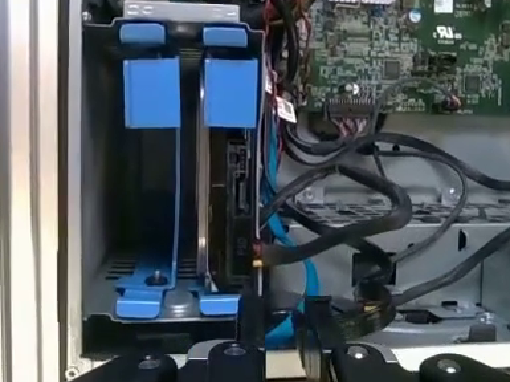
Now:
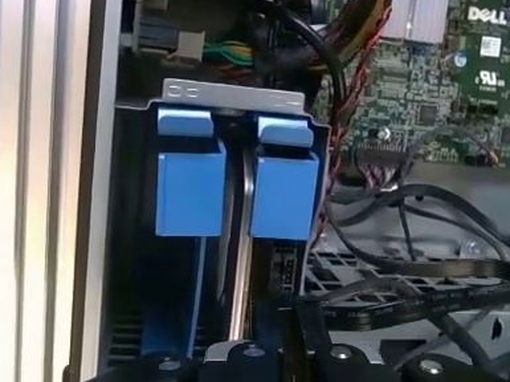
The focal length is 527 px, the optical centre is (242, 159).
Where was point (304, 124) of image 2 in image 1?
[241, 29]
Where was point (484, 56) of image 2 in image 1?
[438, 13]
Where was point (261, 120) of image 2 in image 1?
[205, 28]
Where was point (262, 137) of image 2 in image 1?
[206, 40]
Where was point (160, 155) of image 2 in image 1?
[125, 62]
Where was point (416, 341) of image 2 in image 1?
[386, 254]
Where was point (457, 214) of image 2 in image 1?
[431, 160]
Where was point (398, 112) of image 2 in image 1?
[364, 68]
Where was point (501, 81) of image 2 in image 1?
[458, 34]
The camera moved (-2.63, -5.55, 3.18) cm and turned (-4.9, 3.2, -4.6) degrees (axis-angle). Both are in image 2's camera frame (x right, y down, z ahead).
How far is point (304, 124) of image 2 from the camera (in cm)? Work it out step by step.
Same point in image 1: (241, 29)
Lens distortion: small
With the camera's turn undone = (241, 29) rotated by (4.9, -3.2, 4.6) degrees = (224, -21)
Disparity in y = -21 - 124 = -145 px
Pixels from centre = -21 - 159 = -180 px
Depth = (focal length × move down - pixels from centre × move ahead) / disparity = (527 × (-5.55) - (-180) × 3.18) / (-145) = (-2924.85 - (-572.4)) / (-145) = -2352.45 / (-145) = 16.2 cm
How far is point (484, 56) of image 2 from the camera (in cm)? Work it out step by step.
Same point in image 1: (438, 13)
Lens distortion: small
With the camera's turn undone = (438, 13) rotated by (4.9, -3.2, 4.6) degrees = (423, -18)
Disparity in y = -18 - 56 = -74 px
Pixels from centre = -18 - 159 = -177 px
Depth = (focal length × move down - pixels from centre × move ahead) / disparity = (527 × (-5.55) - (-177) × 3.18) / (-74) = (-2924.85 - (-562.86)) / (-74) = -2361.99 / (-74) = 31.9 cm
